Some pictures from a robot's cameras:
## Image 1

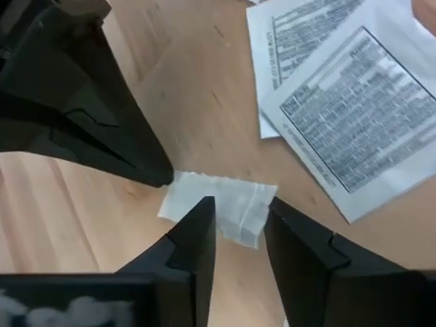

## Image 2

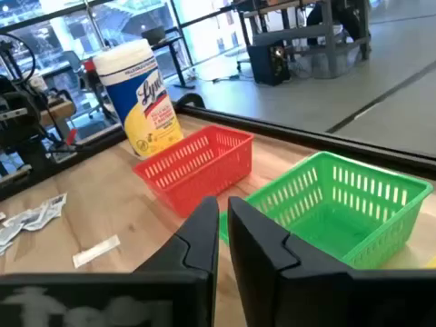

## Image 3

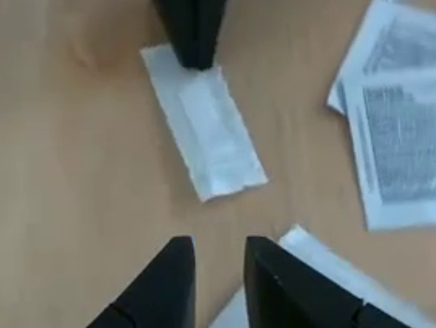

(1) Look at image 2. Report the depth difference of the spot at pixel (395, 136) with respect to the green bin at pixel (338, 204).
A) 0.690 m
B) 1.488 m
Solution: B)
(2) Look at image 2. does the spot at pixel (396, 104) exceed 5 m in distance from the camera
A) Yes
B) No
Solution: B)
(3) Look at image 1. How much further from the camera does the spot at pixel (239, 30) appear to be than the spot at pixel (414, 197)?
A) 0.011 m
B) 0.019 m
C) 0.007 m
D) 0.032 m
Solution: D)
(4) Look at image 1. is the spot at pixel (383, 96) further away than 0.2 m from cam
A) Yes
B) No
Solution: B)
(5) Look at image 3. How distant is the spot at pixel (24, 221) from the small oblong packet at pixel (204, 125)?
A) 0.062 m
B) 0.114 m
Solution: A)
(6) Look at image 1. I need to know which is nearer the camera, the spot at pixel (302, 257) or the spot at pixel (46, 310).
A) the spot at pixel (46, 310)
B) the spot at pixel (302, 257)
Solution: A)
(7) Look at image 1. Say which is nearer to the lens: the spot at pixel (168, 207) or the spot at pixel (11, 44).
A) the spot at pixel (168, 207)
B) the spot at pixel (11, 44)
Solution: B)
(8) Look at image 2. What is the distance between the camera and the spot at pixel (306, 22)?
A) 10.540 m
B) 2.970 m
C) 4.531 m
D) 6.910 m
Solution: B)
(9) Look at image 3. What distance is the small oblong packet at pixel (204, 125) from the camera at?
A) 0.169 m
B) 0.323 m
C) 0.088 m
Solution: A)
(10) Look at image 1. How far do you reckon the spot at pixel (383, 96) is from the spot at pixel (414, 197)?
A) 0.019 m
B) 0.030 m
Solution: B)
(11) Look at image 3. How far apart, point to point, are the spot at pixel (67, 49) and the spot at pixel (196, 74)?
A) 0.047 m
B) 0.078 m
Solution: A)
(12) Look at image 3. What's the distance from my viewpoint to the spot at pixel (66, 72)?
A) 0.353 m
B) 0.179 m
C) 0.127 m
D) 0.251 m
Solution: B)
